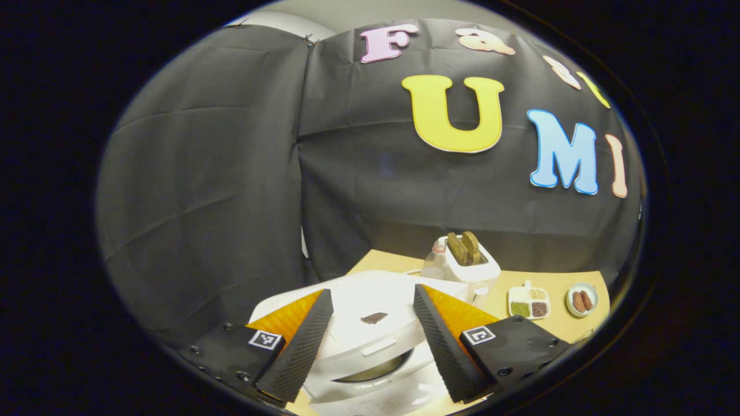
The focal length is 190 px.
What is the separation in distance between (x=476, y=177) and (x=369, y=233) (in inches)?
19.56

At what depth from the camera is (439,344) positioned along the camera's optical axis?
0.075m

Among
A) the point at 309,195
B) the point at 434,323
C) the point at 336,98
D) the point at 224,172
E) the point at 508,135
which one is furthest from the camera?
the point at 309,195

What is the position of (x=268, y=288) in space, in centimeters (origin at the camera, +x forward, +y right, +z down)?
(69.8, -47.7, 40.9)

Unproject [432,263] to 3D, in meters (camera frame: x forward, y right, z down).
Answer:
(0.461, 0.166, 0.160)

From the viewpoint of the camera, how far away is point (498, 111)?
1.336 feet

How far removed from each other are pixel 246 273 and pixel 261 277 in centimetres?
8.1

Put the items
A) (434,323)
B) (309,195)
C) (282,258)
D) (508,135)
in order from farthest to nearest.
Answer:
(309,195)
(282,258)
(508,135)
(434,323)

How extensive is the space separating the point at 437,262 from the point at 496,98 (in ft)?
2.061

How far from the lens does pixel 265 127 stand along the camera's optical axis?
62.1cm

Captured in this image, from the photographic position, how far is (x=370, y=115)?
616 millimetres

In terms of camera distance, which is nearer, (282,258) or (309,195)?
(282,258)

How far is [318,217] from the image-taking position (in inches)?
35.37

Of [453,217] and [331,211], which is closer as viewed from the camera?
[453,217]

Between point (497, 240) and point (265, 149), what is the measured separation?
3.269 ft

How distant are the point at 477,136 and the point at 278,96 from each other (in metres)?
0.859

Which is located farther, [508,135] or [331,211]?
[331,211]

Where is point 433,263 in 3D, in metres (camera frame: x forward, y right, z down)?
(0.459, 0.170, 0.162)

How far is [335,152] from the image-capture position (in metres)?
0.733

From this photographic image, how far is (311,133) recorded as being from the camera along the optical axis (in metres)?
0.751

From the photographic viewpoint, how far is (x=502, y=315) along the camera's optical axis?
0.359m

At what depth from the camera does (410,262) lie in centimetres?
72.5

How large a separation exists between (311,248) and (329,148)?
62.7cm
